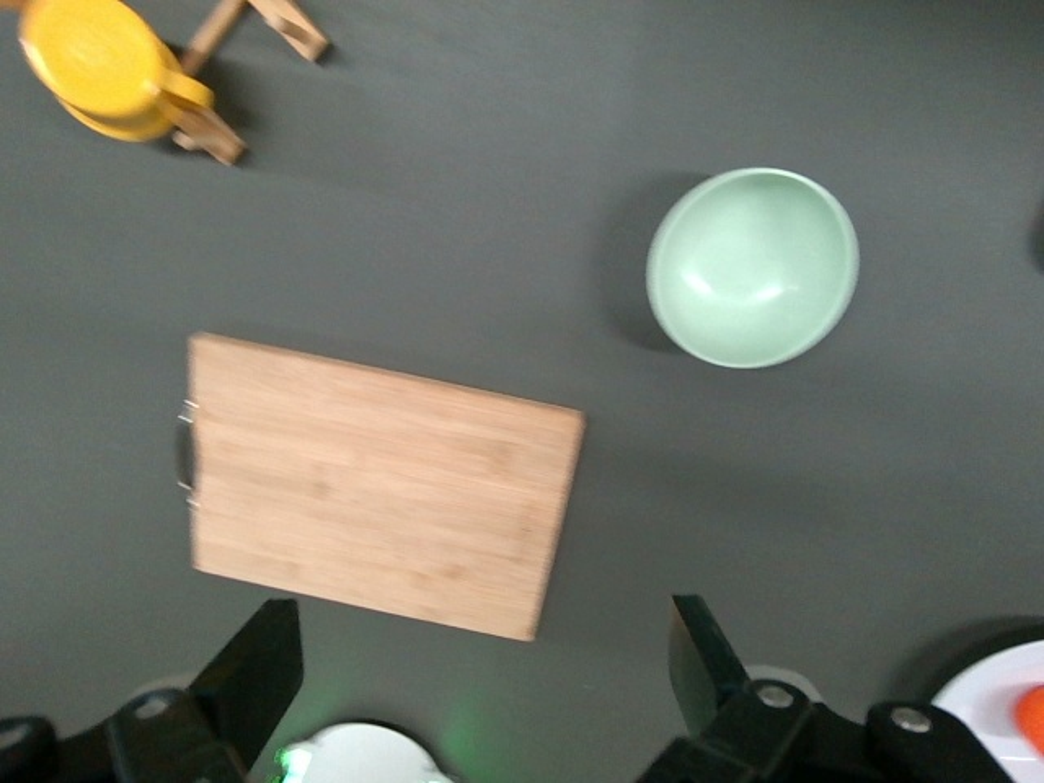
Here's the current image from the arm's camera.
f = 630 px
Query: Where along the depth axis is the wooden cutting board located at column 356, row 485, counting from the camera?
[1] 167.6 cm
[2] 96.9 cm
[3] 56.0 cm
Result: 3
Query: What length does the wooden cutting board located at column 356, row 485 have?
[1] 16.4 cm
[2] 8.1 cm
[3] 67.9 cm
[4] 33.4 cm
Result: 4
